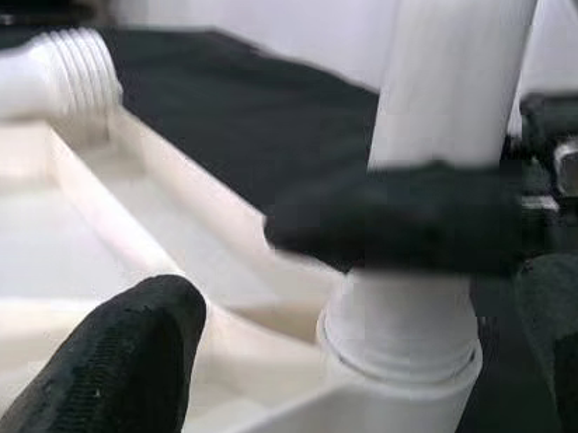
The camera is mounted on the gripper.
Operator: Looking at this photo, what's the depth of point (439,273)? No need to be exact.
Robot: Approx. 14 centimetres
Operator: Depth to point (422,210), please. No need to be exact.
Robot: Approx. 13 centimetres
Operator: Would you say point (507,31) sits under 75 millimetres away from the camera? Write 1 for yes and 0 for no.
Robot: 0
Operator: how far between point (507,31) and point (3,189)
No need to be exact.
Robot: Approx. 29 centimetres
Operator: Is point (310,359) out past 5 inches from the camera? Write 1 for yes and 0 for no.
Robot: 1
